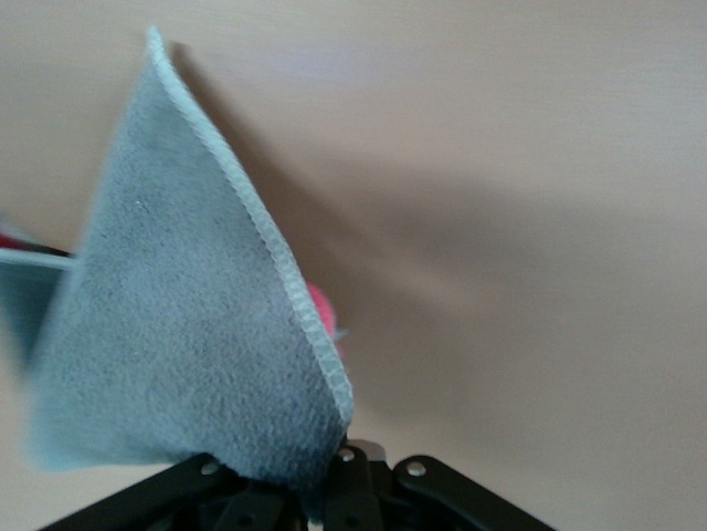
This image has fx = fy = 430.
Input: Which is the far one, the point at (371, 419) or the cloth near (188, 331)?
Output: point at (371, 419)
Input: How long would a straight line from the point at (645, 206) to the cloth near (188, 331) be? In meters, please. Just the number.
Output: 0.201
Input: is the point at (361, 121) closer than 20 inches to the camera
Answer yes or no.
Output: Yes.
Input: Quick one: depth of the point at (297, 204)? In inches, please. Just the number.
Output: 7.5
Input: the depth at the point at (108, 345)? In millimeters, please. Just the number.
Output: 151
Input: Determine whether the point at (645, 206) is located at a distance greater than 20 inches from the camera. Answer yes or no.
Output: No.
